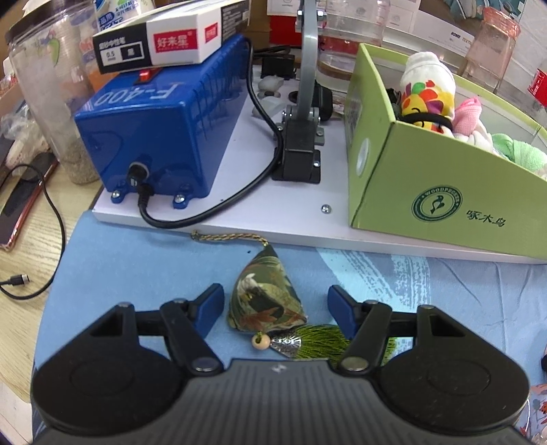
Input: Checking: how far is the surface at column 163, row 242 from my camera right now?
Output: 18 centimeters
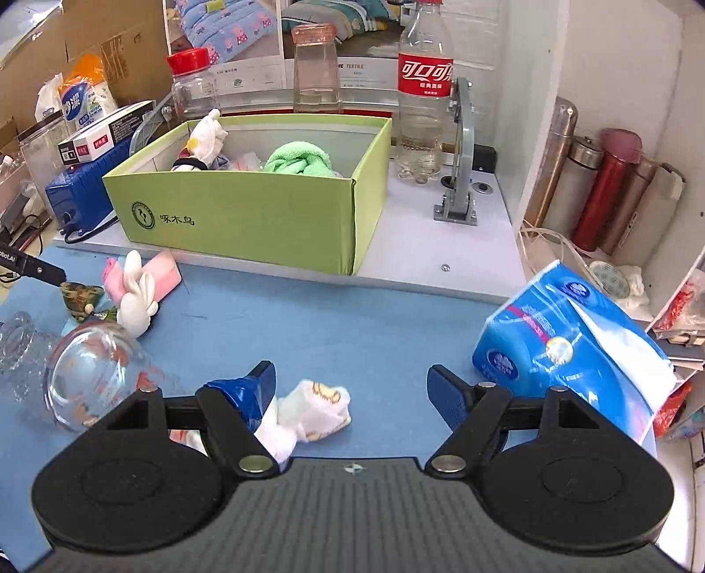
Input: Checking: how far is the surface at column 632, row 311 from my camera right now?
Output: 36 centimeters
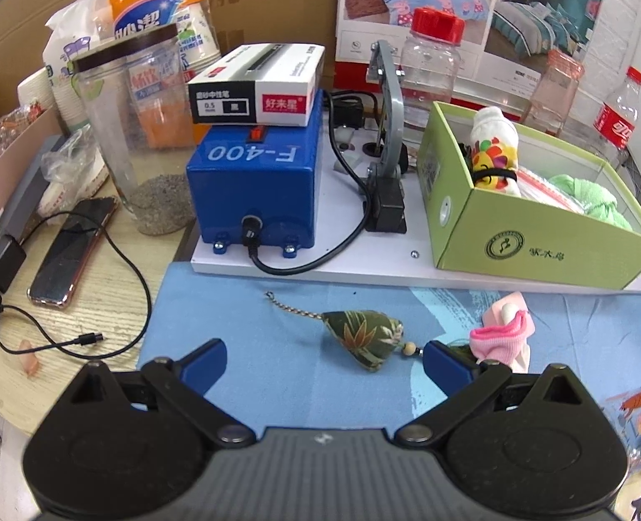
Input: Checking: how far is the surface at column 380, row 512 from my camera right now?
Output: 4 centimeters
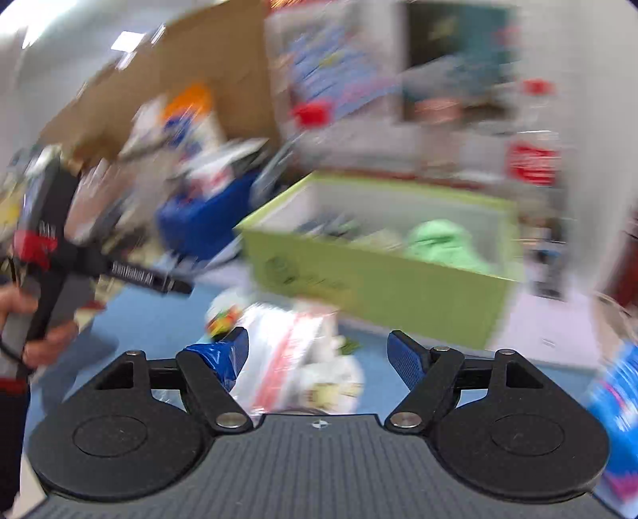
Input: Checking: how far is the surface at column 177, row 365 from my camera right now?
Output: 8 centimeters
